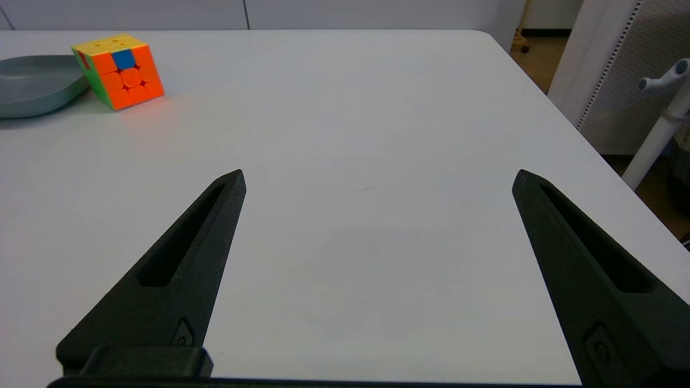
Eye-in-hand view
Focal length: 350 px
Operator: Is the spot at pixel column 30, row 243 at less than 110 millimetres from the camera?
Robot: No.
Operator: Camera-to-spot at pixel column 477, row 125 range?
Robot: 387 millimetres.
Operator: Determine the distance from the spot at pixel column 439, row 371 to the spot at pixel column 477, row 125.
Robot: 272 millimetres.
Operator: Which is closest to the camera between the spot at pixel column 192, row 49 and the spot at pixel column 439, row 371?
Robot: The spot at pixel column 439, row 371.
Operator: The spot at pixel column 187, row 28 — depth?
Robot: 587 millimetres.
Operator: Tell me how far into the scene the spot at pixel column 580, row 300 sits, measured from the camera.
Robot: 89 millimetres.
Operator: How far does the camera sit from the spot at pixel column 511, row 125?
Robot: 387 millimetres.
